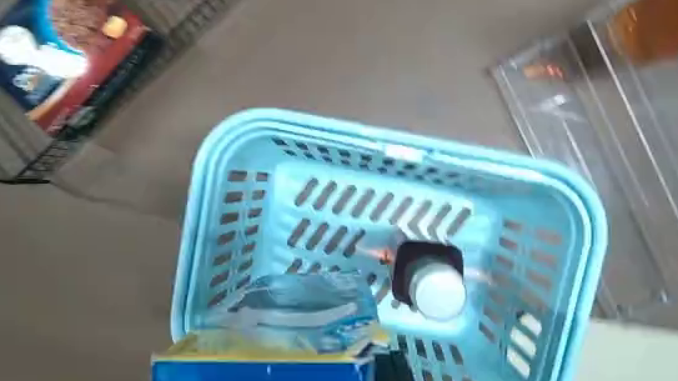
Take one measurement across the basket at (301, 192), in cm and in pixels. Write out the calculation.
True span ≈ 31.8 cm
Edge pixels: (186, 217), (587, 317)
Span in pixels = √((587 − 186)² + (317 − 217)²) = 413 px
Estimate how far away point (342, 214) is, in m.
0.55
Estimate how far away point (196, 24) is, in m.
0.54
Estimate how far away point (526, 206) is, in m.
0.46
